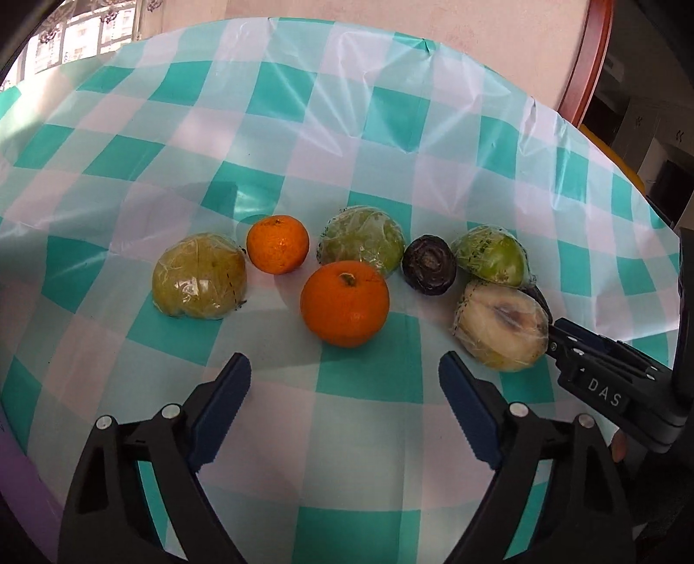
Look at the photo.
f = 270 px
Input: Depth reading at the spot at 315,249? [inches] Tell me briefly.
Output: The spot at 315,249 sits 7.3 in from the camera.
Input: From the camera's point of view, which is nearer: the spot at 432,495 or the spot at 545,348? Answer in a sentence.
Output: Comparing the spot at 432,495 with the spot at 545,348, the nearer to the camera is the spot at 432,495.
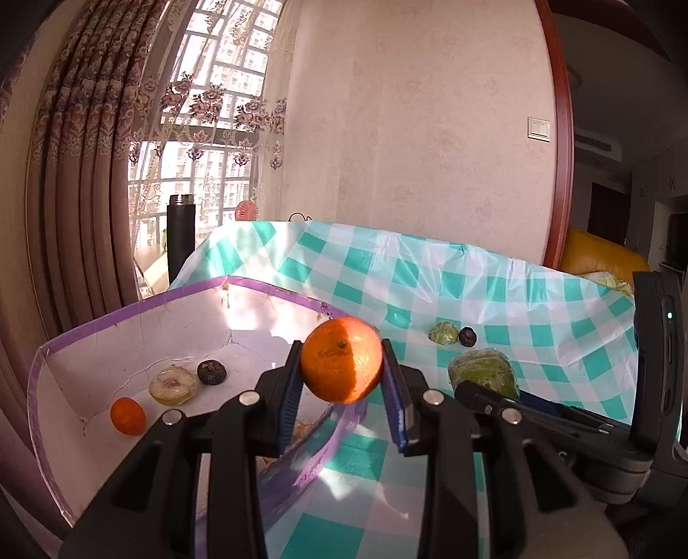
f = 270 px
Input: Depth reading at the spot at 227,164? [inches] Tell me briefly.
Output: The spot at 227,164 sits 41.5 in from the camera.
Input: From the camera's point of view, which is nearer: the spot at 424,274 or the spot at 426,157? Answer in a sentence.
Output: Comparing the spot at 424,274 with the spot at 426,157, the nearer to the camera is the spot at 424,274.
